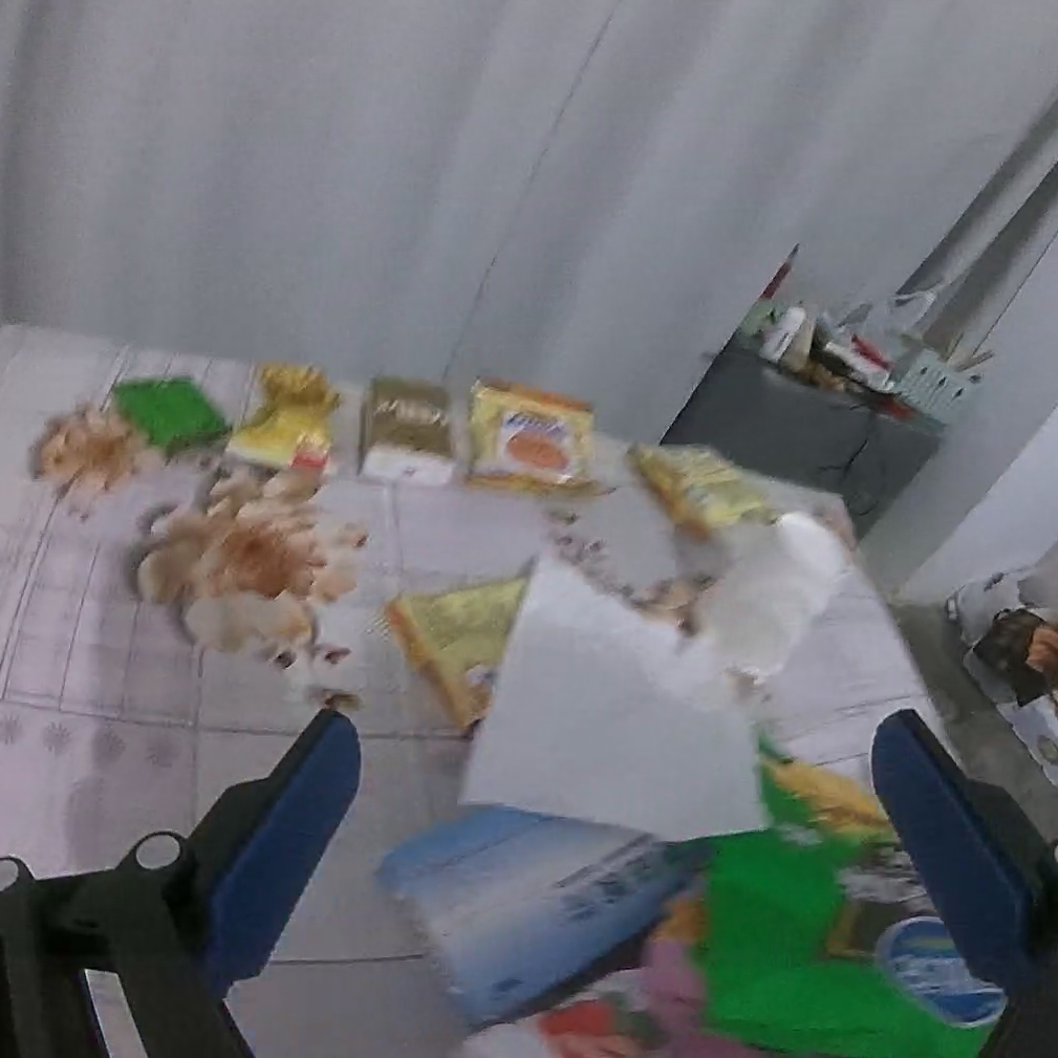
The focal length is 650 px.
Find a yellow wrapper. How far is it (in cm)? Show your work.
Position in the image: (462, 637)
Endpoints: (386, 618), (503, 656)
Size in the image = sqrt((503 - 386)^2 + (656 - 618)^2) = 123 px
True size: about 6.2 cm
Distance = focal length * true size / size in the image = 650 * 6.2 / 123 = 32.8 cm
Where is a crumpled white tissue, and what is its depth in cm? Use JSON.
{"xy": [777, 595], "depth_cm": 36.4}
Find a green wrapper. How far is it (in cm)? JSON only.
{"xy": [798, 951], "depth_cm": 17.3}
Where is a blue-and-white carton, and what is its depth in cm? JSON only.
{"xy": [536, 899], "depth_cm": 20.7}
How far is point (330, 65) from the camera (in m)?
0.614
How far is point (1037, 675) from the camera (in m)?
1.238
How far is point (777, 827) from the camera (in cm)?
24.2
